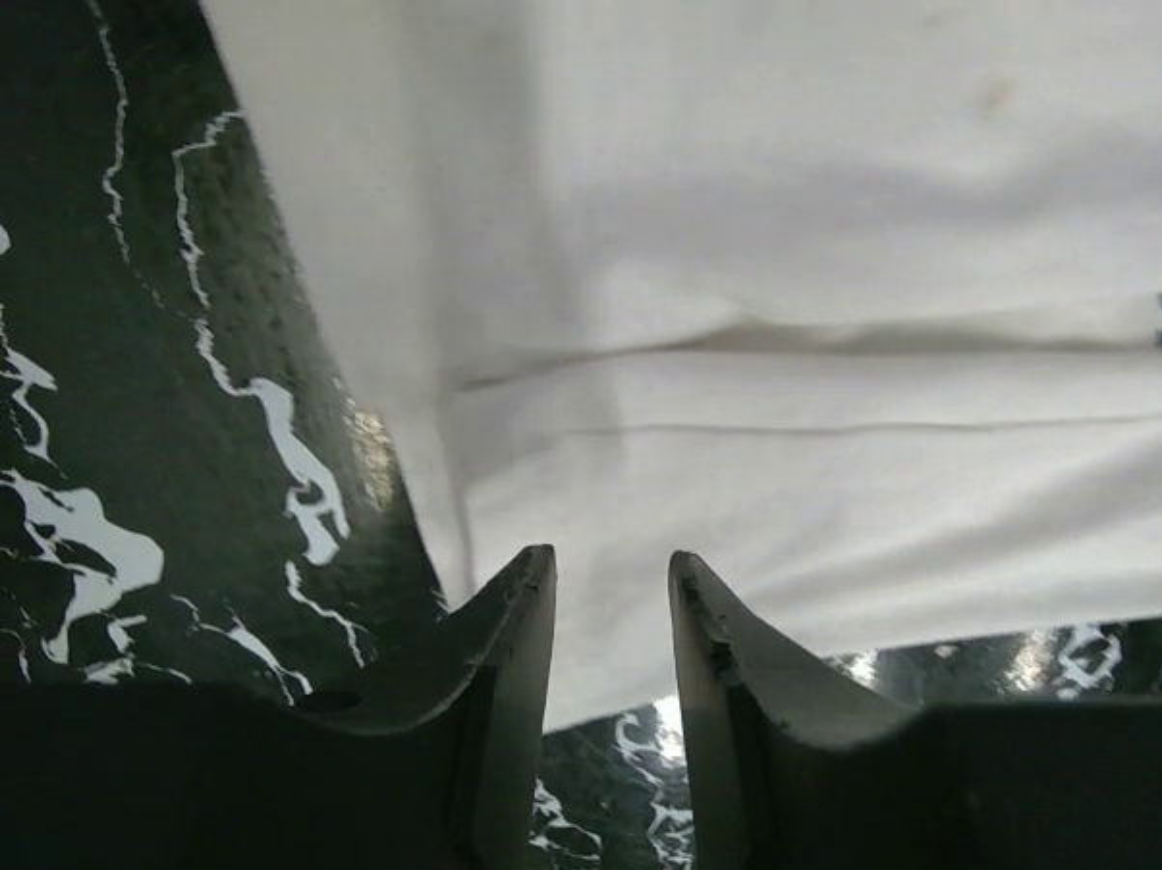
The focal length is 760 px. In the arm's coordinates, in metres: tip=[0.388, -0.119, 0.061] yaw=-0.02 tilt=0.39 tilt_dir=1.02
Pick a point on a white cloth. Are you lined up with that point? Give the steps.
White cloth: pixel (670, 274)
Where the gripper would land: (575, 456)
Offset right in the image ~ 0.022 m
Offset up in the image ~ 0.044 m
Image right, in the arm's axes = (cos(yaw), sin(yaw)) = (cos(-0.02), sin(-0.02)) = (1.000, -0.020)
Image up, in the arm's axes = (-sin(yaw), cos(yaw)) = (0.020, 1.000)
Move = offset right * image right + offset up * image up = 0.022 * (1.000, -0.020) + 0.044 * (0.020, 1.000) = (0.023, 0.044) m
Target = tip + move = (0.388, -0.119) + (0.023, 0.044) = (0.411, -0.075) m
Distance to move = sqrt(0.023**2 + 0.044**2) = 0.050 m
Lined up (within 0.02 m)? 0.050 >= 0.02, so no
